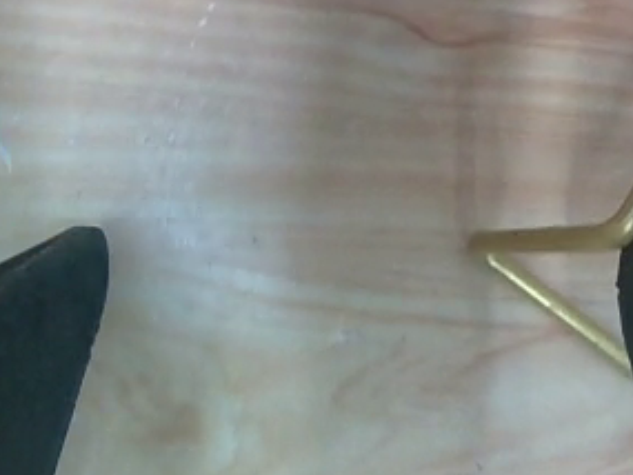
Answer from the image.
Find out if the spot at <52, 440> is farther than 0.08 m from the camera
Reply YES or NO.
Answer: YES
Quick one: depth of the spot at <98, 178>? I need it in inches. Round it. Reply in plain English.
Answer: The estimated depth of the spot at <98, 178> from the camera is 6 in.
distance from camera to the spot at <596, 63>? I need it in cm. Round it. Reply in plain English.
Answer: In camera coordinates, the spot at <596, 63> has a depth of 19 cm.
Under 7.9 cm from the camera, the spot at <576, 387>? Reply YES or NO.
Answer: NO
